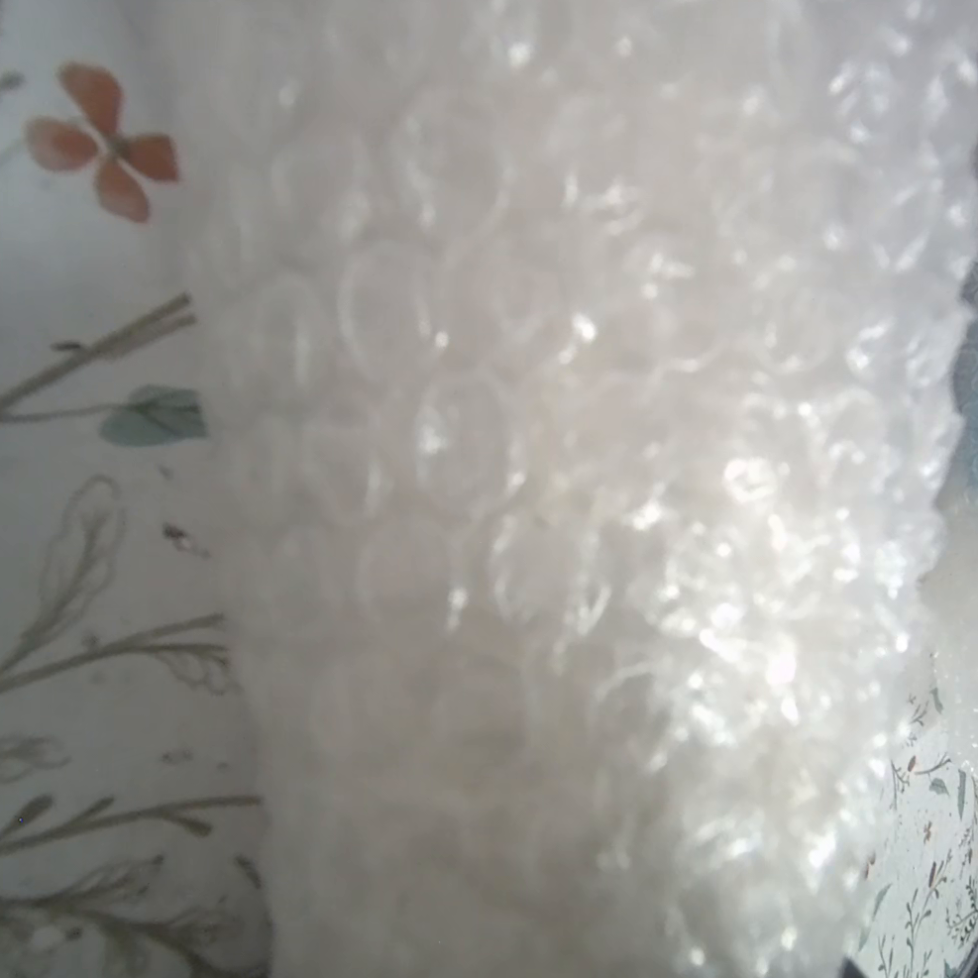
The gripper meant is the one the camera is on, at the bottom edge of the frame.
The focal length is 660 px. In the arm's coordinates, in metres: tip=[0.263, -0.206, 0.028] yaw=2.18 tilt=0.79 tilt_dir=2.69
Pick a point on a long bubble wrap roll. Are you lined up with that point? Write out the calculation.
Long bubble wrap roll: at (585, 231)
Where the gripper would land if it went straight down: (475, 871)
Error right in the image ~ -0.022 m (measured parallel to the ground, though from here the point appears right of the landing spot)
Error up in the image ~ 0.080 m
Image right, in the arm's axes = (cos(yaw), sin(yaw)) = (cos(2.18), sin(2.18)) = (-0.572, 0.820)
Image up, in the arm's axes = (-sin(yaw), cos(yaw)) = (-0.820, -0.572)
Move = error right * image right + error up * image up = -0.022 * (-0.572, 0.820) + 0.080 * (-0.820, -0.572) = (-0.053, -0.064) m
New position = tip + move = (0.263, -0.206) + (-0.053, -0.064) = (0.210, -0.270) m
Length of the move = sqrt((-0.053)**2 + (-0.064)**2) = 0.083 m
Lined up (within 0.02 m)? 0.083 >= 0.02, so no
